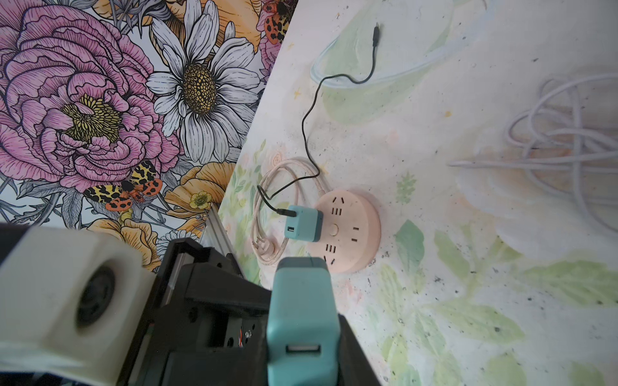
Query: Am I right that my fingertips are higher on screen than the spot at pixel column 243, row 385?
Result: Yes.
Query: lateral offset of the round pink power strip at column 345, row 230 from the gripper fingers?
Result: Best guess: 5.0 centimeters right.
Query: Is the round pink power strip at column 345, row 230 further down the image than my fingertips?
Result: No.
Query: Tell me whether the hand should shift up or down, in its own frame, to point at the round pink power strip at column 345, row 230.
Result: You'd move down.
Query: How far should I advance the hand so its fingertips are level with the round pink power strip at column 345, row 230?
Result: Something like 16.4 centimeters.
